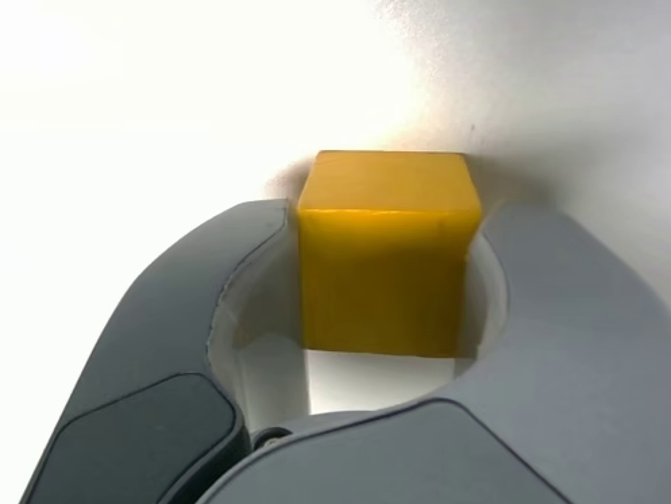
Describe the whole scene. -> Two grey gripper fingers reach in from the bottom of the view, one on either side of a yellow block. The surface around them is pale and plain, with a very bright area at the left and a greyer area at the right.
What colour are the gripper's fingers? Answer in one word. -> Grey
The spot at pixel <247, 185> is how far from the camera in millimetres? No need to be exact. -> 157mm
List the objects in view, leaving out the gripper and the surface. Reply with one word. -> Cube
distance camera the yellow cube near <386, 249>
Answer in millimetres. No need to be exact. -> 113mm
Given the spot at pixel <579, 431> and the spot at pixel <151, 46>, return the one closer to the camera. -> the spot at pixel <579, 431>
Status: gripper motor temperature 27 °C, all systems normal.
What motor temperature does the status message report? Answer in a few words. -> 27 °C
